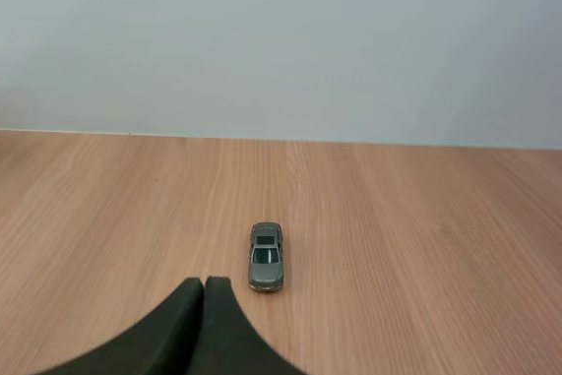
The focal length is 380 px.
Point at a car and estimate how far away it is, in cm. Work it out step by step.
Location: (265, 238)
Edges: (249, 256), (282, 256)
Apparent size = 282 − 249 = 33 px
Actual size ≈ 2.5 cm
Distance = focal length × actual size ÷ apparent size = 380 × 2.5 ÷ 33 = 28.8 cm
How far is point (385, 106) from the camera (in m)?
0.455
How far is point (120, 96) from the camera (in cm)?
46.7
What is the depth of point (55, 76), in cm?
45.6
